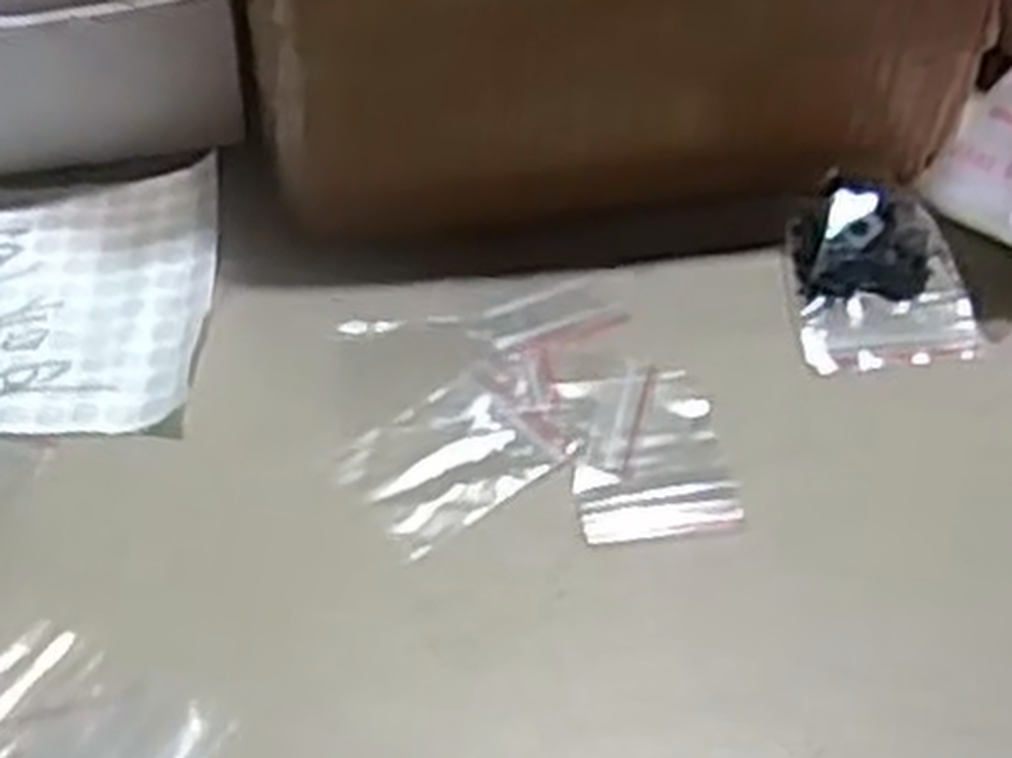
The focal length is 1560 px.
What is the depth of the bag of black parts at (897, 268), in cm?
53.1
